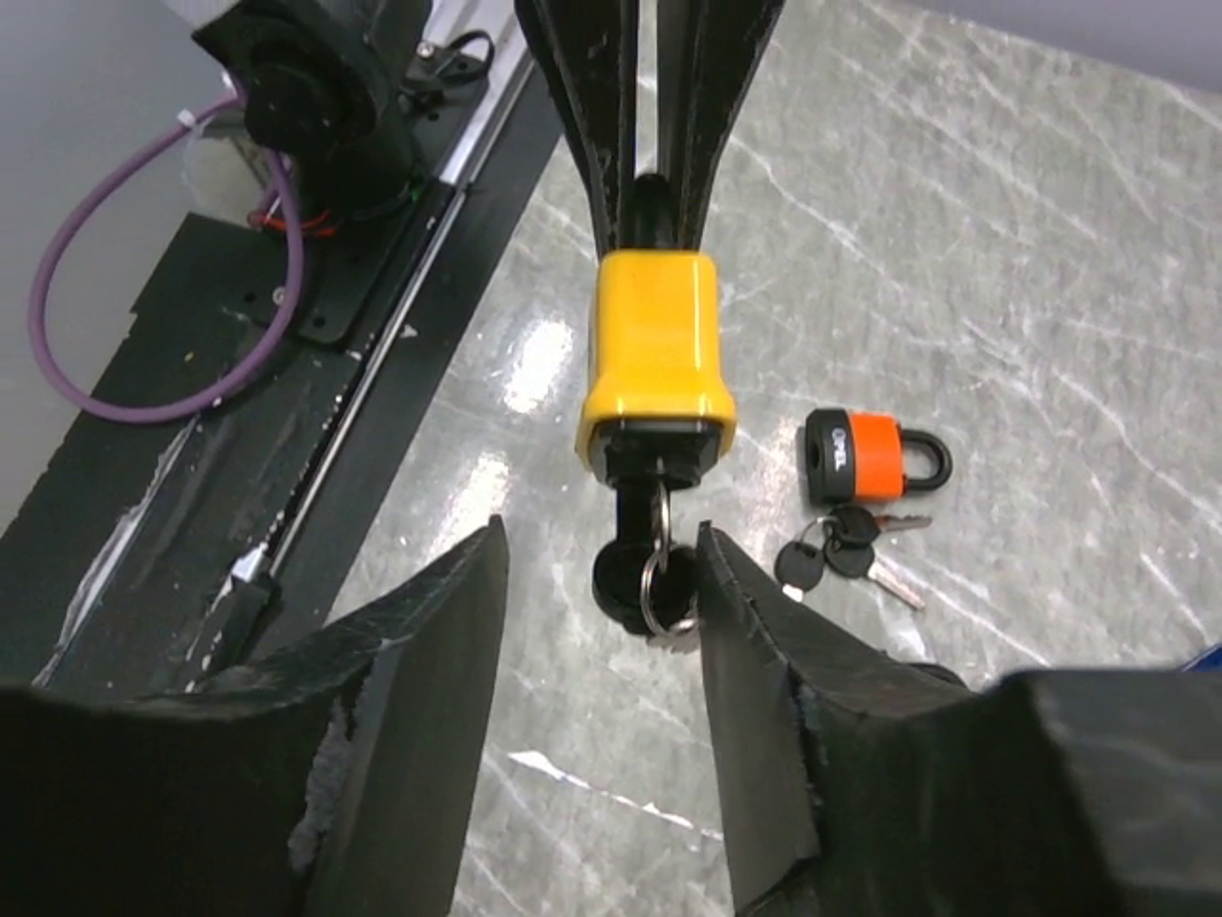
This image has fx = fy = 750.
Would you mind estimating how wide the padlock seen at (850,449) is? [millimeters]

42 millimeters

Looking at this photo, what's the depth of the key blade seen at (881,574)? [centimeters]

36.4 centimeters

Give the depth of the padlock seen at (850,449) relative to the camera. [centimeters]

36.0 centimeters

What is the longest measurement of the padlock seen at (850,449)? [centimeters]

7.5 centimeters

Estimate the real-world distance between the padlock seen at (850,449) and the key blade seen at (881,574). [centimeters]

6.2 centimeters

